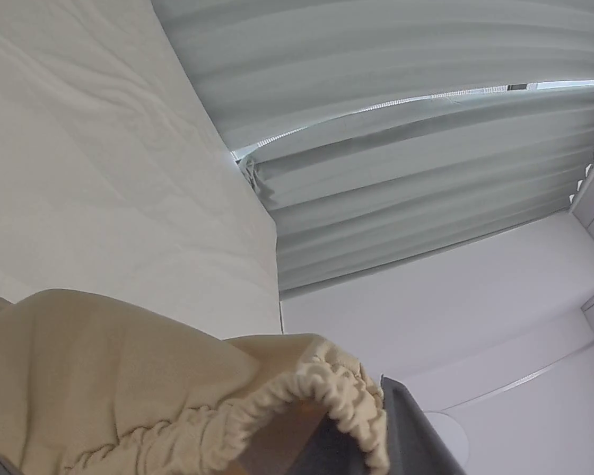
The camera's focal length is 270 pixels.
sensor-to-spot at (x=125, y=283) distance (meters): 0.5
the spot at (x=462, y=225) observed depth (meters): 1.8
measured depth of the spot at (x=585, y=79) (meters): 0.9
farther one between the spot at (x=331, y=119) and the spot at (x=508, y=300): spot at (x=508, y=300)
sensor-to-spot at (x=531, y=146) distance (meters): 1.3
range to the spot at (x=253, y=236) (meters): 1.3
